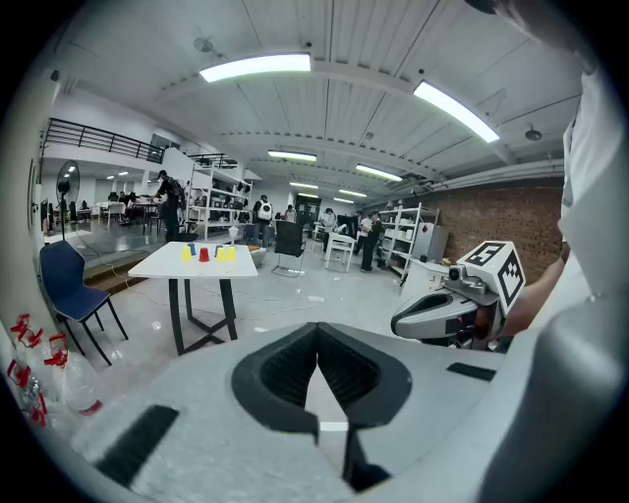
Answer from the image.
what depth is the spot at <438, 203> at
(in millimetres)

About 3206 millimetres.

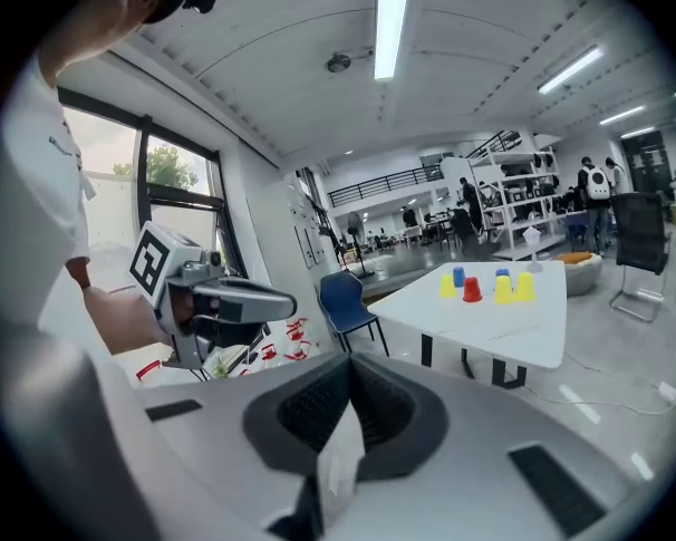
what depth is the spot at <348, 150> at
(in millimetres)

About 2505 millimetres.

